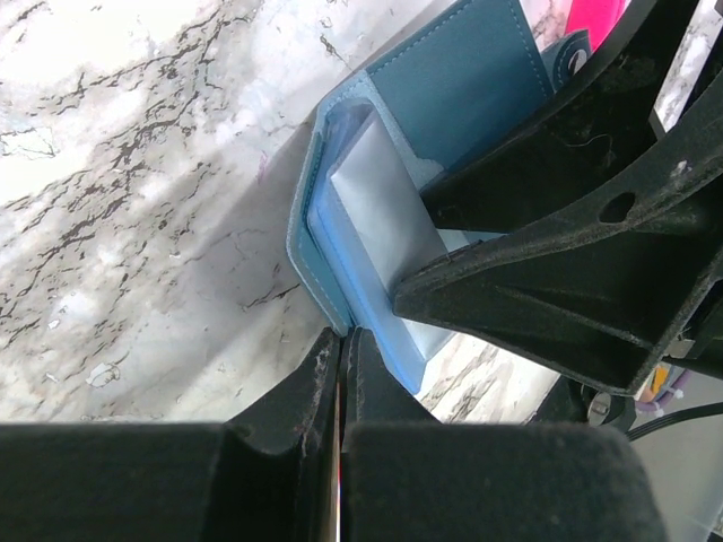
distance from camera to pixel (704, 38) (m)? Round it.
0.35 meters
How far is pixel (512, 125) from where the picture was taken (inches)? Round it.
7 inches
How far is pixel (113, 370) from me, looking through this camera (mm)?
151 millimeters
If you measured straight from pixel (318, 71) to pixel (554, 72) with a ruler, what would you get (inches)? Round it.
3 inches
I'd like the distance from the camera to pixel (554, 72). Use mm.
181 millimeters
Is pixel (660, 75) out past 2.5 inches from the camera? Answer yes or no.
yes
